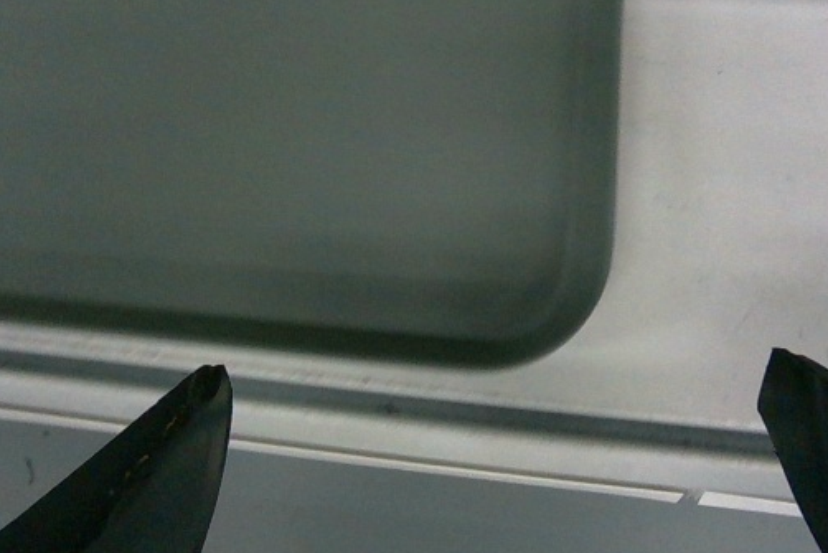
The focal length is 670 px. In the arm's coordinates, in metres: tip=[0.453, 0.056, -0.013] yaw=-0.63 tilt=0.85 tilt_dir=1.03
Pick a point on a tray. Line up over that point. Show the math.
Tray: pixel (248, 106)
Going straight down, the gripper lands at: (497, 415)
Error right in the picture ≈ -0.074 m
Error up in the picture ≈ 0.090 m
Picture right, in the arm's axes = (cos(yaw), sin(yaw)) = (cos(-0.63), sin(-0.63)) = (0.808, -0.589)
Picture up, in the arm's axes = (-sin(yaw), cos(yaw)) = (0.589, 0.808)
Move = error right · picture right + error up · picture up = -0.074 · (0.808, -0.589) + 0.090 · (0.589, 0.808) = (-0.007, 0.116) m
Target = tip + move = (0.453, 0.056) + (-0.007, 0.116) = (0.446, 0.172) m
Distance to move = √((-0.007)² + 0.116²) = 0.116 m
Already lined up (within 0.02 m)? 0.116 ≥ 0.02, so no
